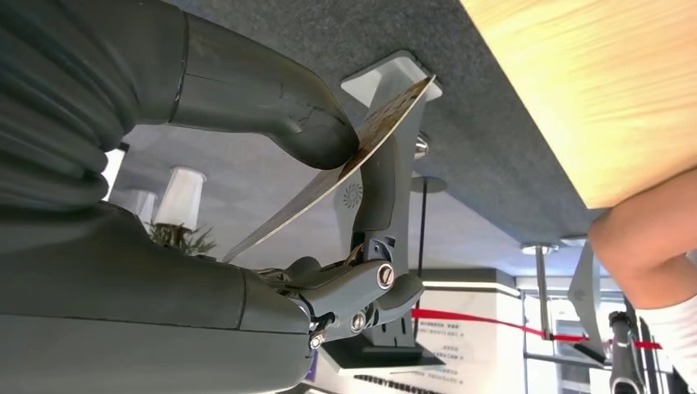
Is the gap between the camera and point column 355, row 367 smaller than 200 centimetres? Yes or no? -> yes
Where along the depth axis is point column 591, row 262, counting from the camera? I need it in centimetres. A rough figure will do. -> 311 centimetres
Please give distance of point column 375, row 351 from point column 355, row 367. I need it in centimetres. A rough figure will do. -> 11 centimetres
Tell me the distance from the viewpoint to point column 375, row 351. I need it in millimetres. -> 971 millimetres
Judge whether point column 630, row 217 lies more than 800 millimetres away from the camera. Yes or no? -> no
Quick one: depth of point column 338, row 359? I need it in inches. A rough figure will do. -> 35 inches
